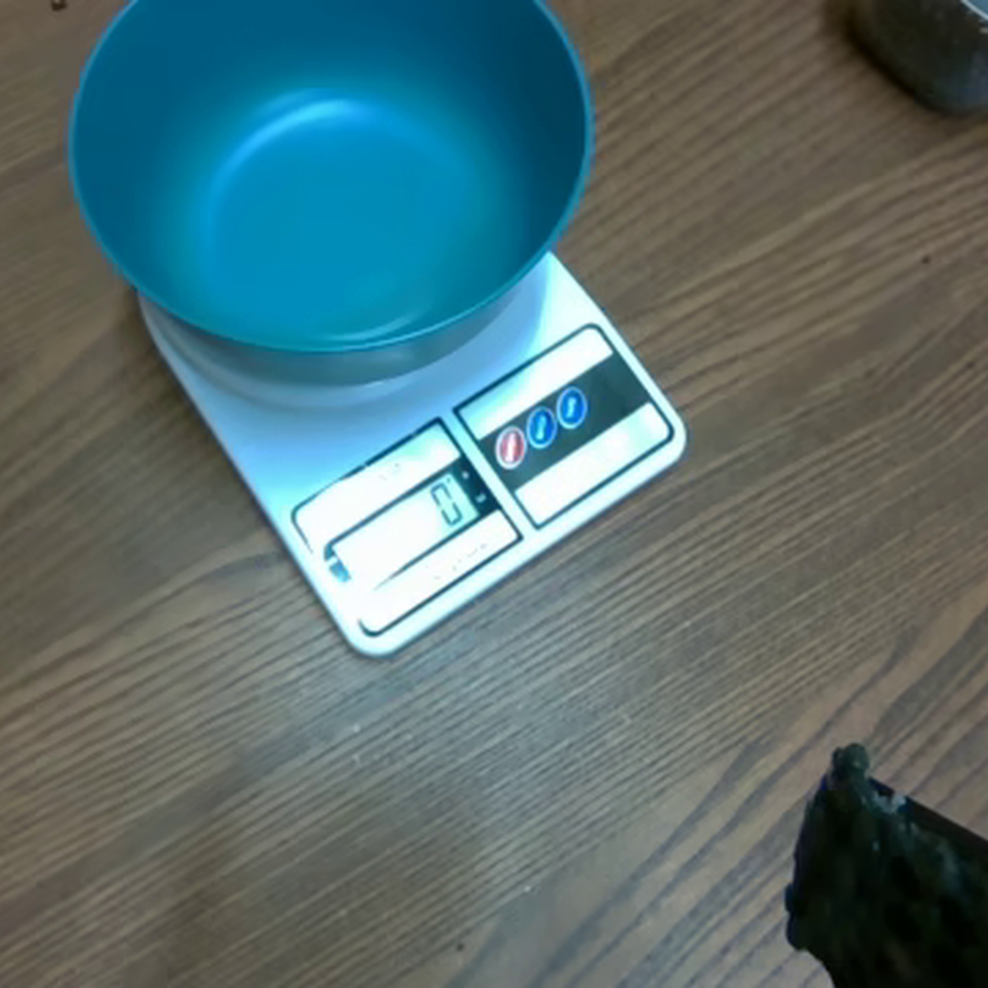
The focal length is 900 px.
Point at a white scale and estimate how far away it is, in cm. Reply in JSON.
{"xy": [426, 476], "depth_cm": 33.1}
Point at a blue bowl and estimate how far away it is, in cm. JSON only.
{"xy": [327, 146], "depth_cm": 34.9}
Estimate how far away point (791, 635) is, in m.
0.331
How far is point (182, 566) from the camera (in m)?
0.342
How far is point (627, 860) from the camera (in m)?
0.307
